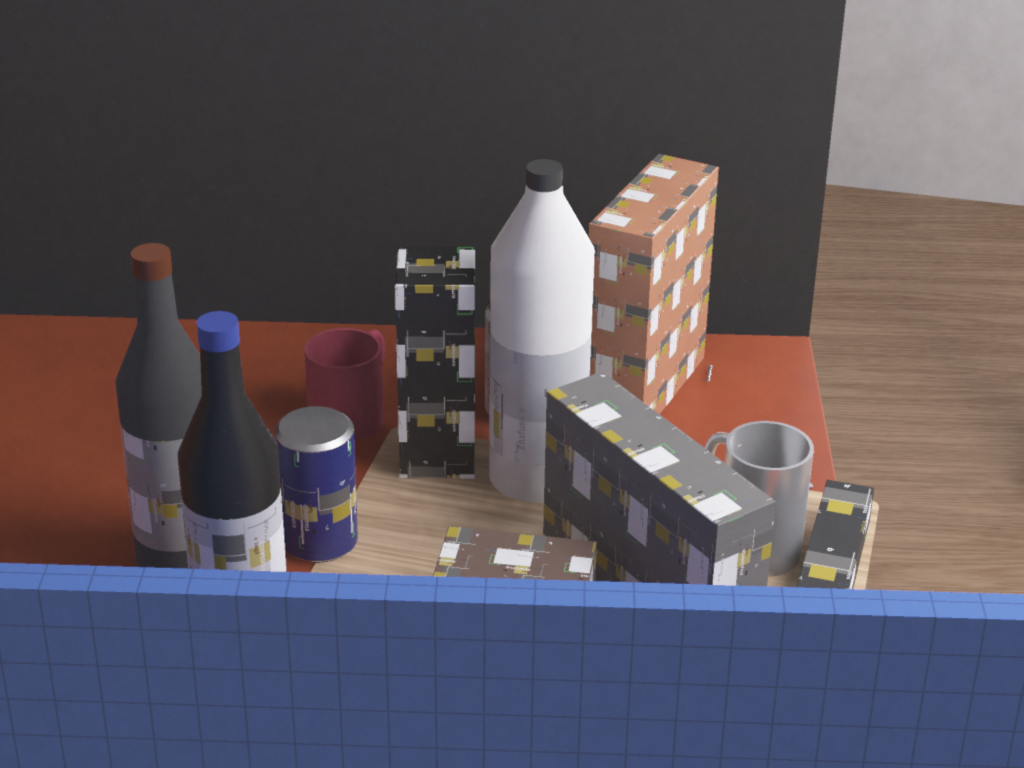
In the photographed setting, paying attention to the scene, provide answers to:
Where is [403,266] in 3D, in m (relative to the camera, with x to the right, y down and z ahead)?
(-0.094, -0.102, 1.679)

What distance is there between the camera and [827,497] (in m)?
1.680

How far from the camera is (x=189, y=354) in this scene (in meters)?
1.534

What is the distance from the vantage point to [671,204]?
69.41 inches

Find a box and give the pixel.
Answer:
(653,278)

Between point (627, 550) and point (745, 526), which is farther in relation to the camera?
point (627, 550)

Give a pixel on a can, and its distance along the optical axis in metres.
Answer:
[317, 483], 1.605 metres

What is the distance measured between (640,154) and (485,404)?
31.7 cm

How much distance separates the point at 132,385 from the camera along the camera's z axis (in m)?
1.527

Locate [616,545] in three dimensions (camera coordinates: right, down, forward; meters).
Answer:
(0.086, 0.133, 1.592)

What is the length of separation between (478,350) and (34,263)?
49.3 cm

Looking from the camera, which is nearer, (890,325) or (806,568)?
(806,568)

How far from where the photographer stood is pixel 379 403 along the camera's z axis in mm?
1817

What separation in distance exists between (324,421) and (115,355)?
0.403 meters

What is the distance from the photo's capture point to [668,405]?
6.139 feet

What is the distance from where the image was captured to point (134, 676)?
3.226 ft

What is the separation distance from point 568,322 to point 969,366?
84.34 inches

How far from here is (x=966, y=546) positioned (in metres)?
3.152

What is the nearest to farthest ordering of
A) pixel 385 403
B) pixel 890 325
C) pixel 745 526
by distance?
pixel 745 526
pixel 385 403
pixel 890 325
